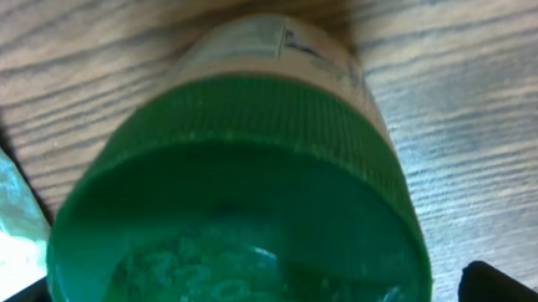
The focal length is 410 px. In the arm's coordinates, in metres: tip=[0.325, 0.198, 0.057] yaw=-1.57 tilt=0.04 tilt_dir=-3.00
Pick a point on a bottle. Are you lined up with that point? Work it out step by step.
Bottle: at (238, 245)
Where the gripper would land: (291, 148)
Gap right in the picture ≈ -0.008 m
Gap up in the picture ≈ 0.030 m, ignoring height (the point only appears below the landing spot because of the viewpoint)
Picture right, in the arm's axes = (cos(yaw), sin(yaw)) = (cos(-1.57), sin(-1.57)) = (0.001, -1.000)
Picture up, in the arm's axes = (-sin(yaw), cos(yaw)) = (1.000, 0.001)
Move = gap right × picture right + gap up × picture up = -0.008 × (0.001, -1.000) + 0.030 × (1.000, 0.001) = (0.030, 0.008) m
New position = tip + move = (0.325, 0.198) + (0.030, 0.008) = (0.355, 0.206) m
Distance to move = √(0.030² + 0.008²) = 0.031 m
Lined up (within 0.02 m)? 0.031 ≥ 0.02, so no
